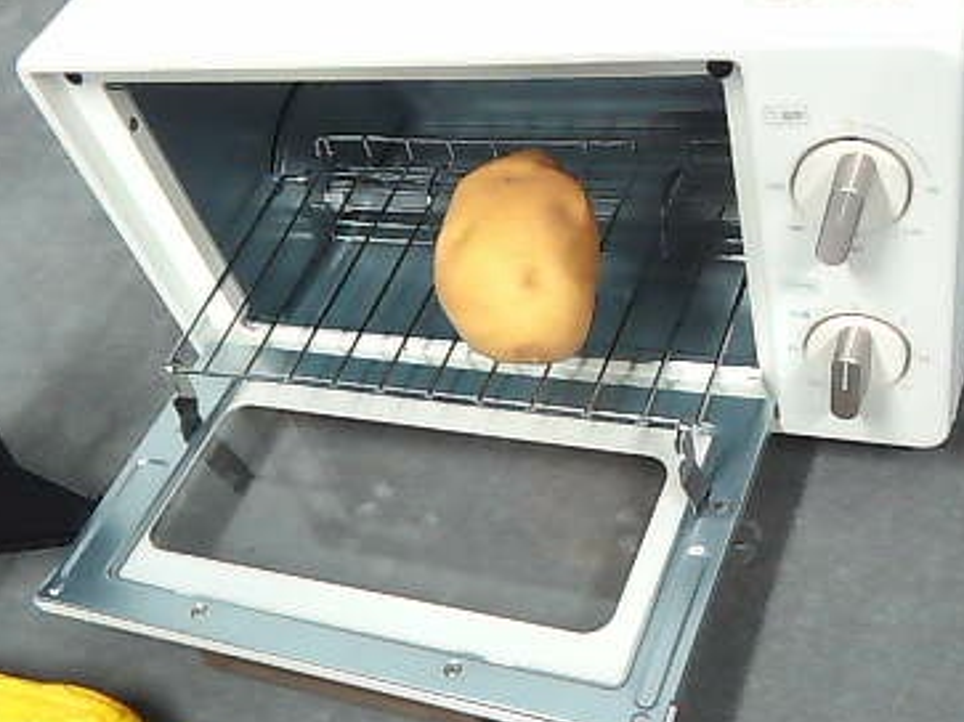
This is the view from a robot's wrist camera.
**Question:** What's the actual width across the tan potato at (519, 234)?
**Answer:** 2.4 inches or so.

